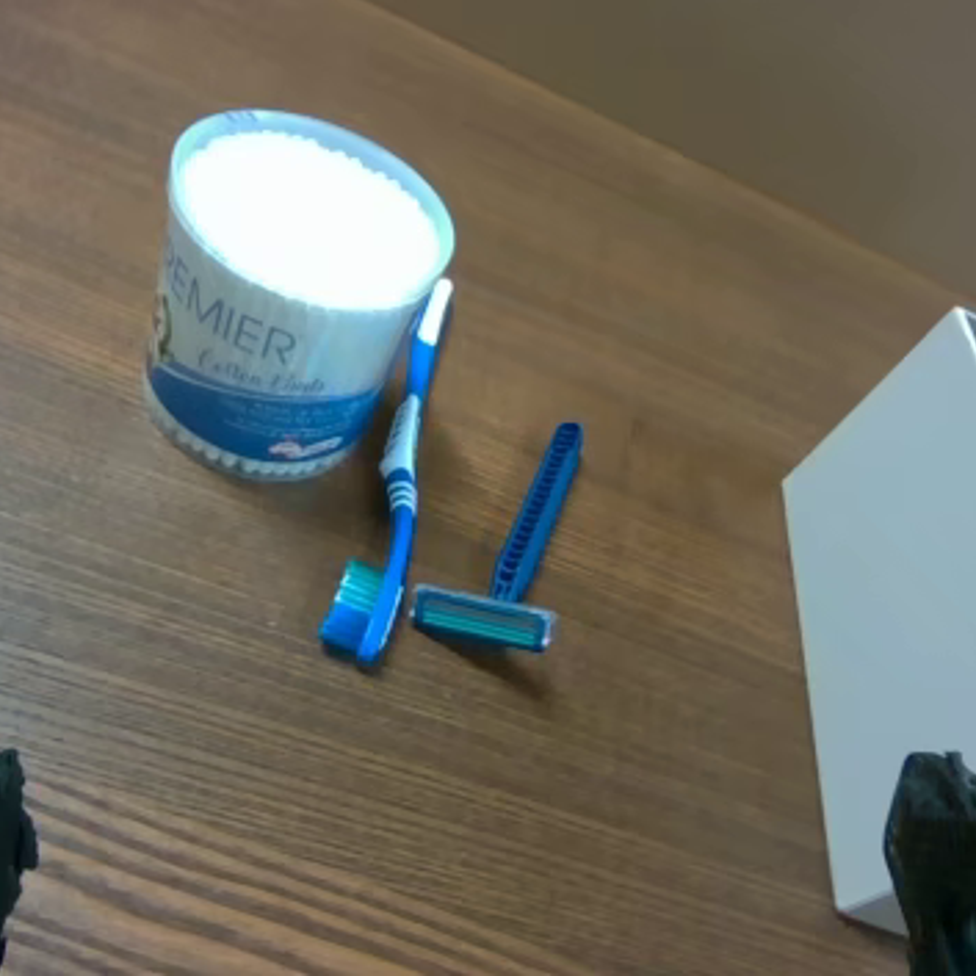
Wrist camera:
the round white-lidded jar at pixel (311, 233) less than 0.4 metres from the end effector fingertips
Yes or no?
Yes.
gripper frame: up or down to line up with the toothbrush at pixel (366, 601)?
Down.
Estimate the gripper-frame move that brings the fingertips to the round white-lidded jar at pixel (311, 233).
0.042 metres left; 0.024 metres up; 0.181 metres forward.
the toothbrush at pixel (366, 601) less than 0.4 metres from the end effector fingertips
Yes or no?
Yes.
